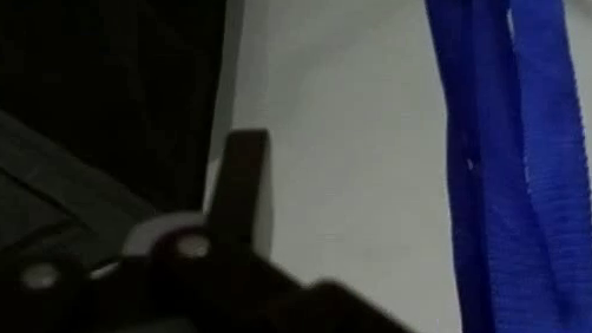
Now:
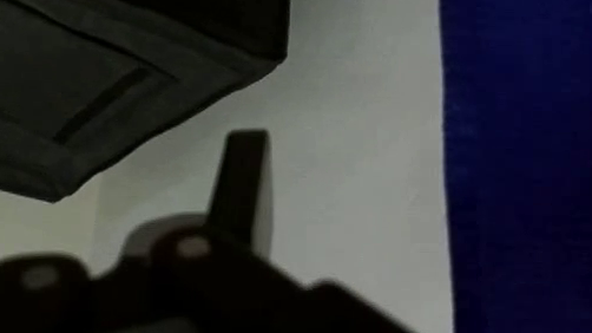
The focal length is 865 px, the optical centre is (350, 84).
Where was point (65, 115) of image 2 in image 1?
out of view
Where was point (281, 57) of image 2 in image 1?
hidden
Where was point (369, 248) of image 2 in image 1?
out of view
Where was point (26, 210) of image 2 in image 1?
out of view
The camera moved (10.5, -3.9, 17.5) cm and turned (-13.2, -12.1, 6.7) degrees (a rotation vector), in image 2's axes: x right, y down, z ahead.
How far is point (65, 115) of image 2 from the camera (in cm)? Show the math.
Match in image 1: out of view, so can't triangulate
Depth ≈ 98.0 cm
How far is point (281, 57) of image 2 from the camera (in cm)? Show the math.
Match in image 1: hidden, so can't triangulate
Depth ≈ 81.9 cm
